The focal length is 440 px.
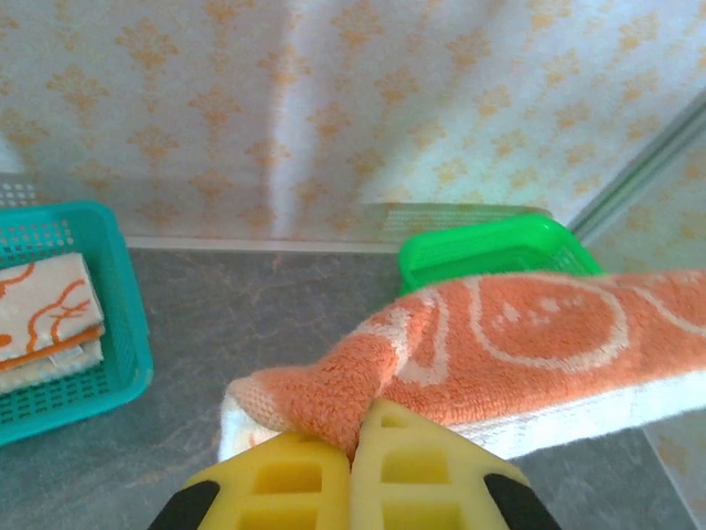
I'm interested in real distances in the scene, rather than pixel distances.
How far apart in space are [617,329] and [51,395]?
557mm

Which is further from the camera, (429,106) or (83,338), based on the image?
(429,106)

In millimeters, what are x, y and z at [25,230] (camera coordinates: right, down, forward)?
(-376, -42, 502)

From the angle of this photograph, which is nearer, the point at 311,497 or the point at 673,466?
the point at 311,497

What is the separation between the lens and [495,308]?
0.12 meters

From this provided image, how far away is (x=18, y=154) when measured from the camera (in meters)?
0.51

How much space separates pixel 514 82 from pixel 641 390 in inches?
21.71

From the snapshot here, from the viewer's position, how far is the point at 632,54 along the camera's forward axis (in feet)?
1.86

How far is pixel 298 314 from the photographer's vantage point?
636 millimetres

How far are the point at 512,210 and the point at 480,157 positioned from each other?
0.567 feet

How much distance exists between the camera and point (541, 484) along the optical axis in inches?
23.03

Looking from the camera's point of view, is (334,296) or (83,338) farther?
(334,296)

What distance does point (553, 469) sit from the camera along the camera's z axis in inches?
23.71

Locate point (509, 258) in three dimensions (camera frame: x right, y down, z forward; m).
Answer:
(0.303, -0.013, 0.812)

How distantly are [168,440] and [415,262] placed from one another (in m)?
0.42

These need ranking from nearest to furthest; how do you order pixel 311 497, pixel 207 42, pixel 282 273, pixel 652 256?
1. pixel 311 497
2. pixel 207 42
3. pixel 282 273
4. pixel 652 256

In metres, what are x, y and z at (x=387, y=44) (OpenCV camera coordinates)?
(0.046, -0.252, 0.493)

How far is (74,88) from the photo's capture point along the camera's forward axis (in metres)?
0.46

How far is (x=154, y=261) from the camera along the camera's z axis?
621 mm

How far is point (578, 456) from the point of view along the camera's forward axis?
0.63 m

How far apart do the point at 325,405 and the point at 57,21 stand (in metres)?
0.50

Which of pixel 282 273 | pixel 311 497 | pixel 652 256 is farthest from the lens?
pixel 652 256

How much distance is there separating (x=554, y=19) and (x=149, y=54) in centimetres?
46.0
